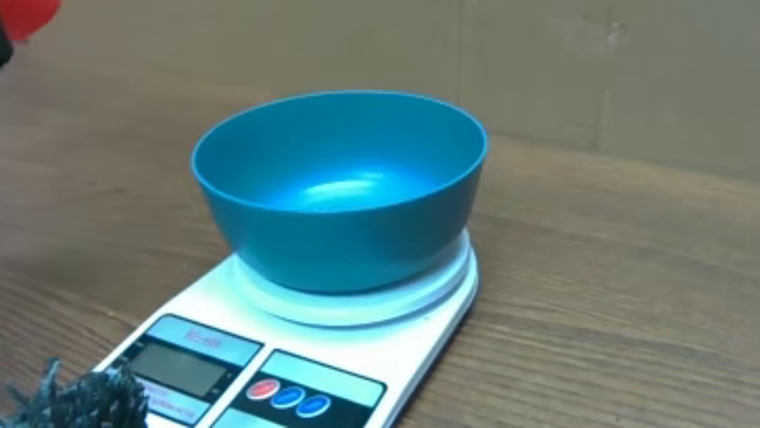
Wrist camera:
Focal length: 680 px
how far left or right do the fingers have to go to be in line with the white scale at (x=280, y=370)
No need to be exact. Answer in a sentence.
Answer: The side-to-side move that centers the gripper on the white scale at (x=280, y=370) is 10 cm left.
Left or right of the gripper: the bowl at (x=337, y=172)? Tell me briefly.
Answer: Measured against the claw, the bowl at (x=337, y=172) lies left.
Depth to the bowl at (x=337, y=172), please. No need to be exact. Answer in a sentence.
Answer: The camera sees the bowl at (x=337, y=172) at a depth of 47 cm.
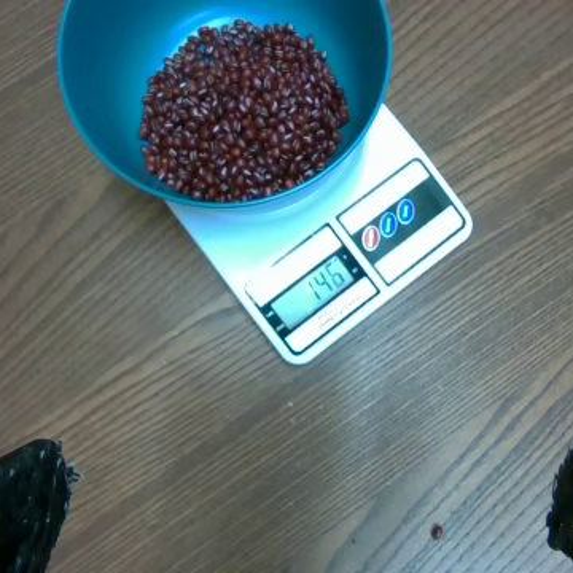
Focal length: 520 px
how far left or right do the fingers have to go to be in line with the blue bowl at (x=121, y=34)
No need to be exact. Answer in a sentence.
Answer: The side-to-side move that centers the gripper on the blue bowl at (x=121, y=34) is 11 cm left.
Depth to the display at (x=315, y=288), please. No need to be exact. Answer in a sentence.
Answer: The camera sees the display at (x=315, y=288) at a depth of 33 cm.
